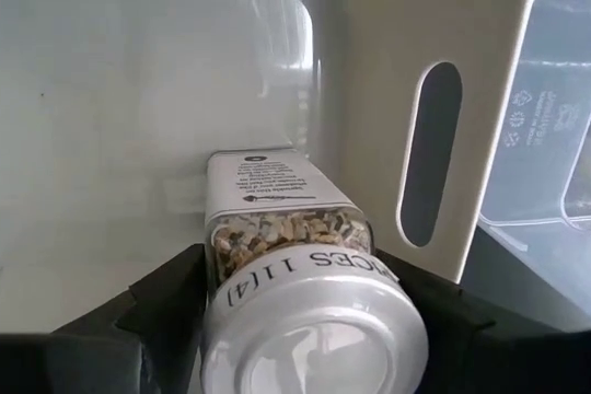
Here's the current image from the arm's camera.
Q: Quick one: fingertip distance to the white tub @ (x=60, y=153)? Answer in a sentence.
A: The distance from the fingertips to the white tub @ (x=60, y=153) is 4.1 in.
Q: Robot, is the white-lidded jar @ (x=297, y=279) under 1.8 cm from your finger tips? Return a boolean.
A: False
